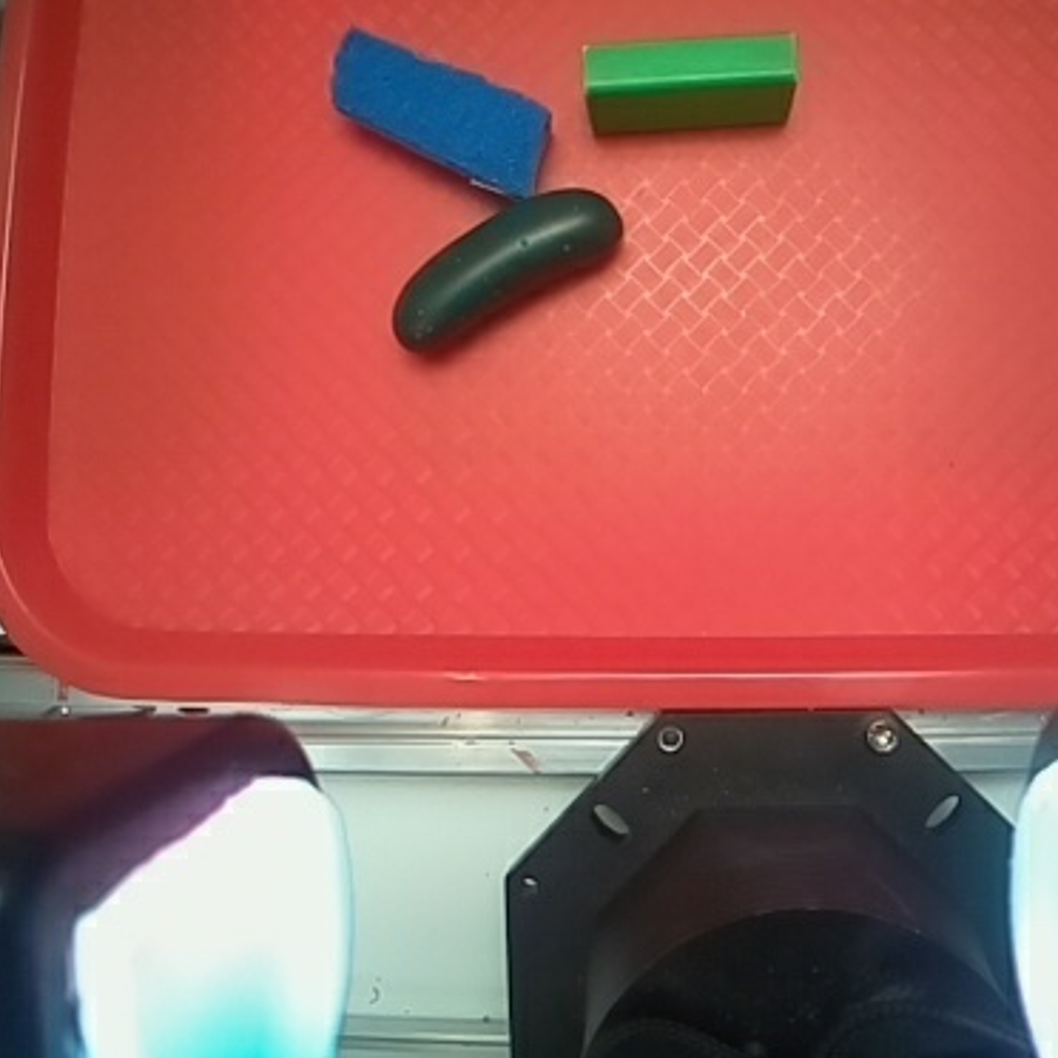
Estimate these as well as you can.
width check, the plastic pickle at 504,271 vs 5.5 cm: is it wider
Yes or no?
no
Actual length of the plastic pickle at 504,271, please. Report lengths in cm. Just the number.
7.0
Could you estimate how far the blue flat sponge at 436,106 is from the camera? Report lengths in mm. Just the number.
267
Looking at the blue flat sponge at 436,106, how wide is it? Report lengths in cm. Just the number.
2.8
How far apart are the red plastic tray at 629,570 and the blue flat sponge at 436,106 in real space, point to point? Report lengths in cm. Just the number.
14.6
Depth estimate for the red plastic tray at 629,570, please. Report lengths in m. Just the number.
0.279
